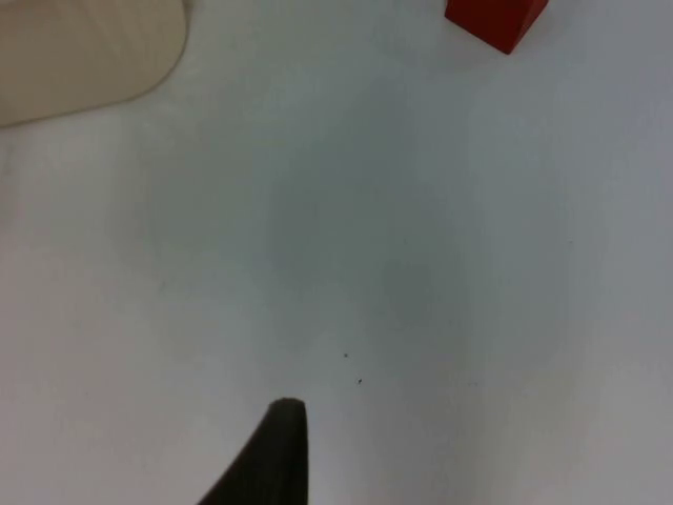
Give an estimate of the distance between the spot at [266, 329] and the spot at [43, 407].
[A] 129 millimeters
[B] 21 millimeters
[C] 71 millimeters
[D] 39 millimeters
[A] 129 millimeters
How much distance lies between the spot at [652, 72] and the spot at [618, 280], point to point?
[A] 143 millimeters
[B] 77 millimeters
[A] 143 millimeters
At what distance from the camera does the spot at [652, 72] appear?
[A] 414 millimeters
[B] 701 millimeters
[A] 414 millimeters
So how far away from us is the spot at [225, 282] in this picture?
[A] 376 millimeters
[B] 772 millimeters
[A] 376 millimeters
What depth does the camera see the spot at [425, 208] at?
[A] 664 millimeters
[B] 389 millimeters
[B] 389 millimeters
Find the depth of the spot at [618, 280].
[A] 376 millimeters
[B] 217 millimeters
[A] 376 millimeters
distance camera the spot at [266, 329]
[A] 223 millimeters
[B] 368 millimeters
[B] 368 millimeters
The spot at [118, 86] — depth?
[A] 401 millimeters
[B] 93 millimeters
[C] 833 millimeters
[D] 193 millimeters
[A] 401 millimeters
